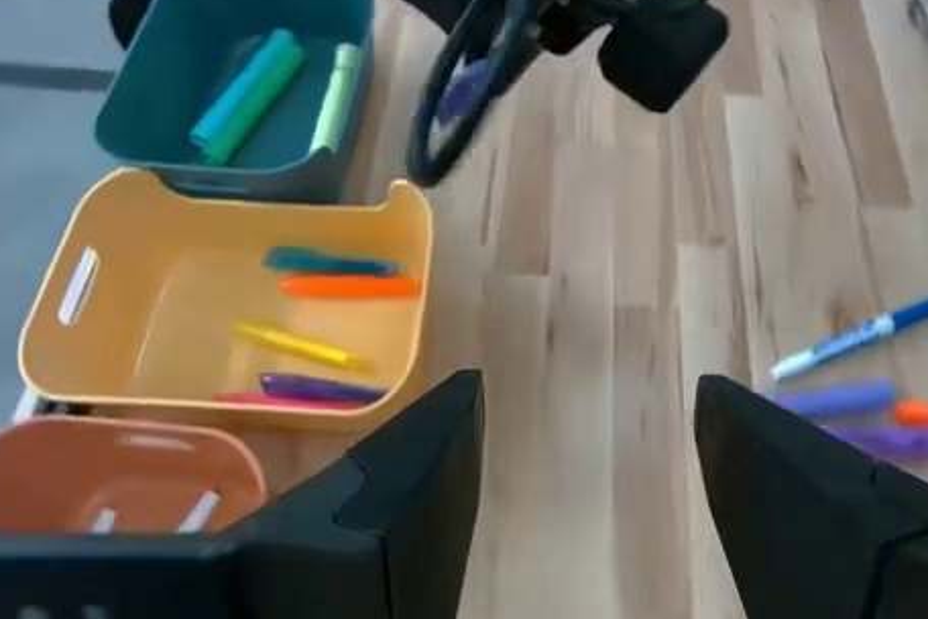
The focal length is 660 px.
Q1. If the gripper moved left, as seen from its wrist camera, would that carry it toward the purple marker at [896, 442]?
1: no
2: yes
A1. 1

Q2. If one sentence says the blue marker at [888, 324] is not left of centre and another says the blue marker at [888, 324] is not right of centre, which sentence is wrong, the second or the first?
1: the second
2: the first
A2. 1

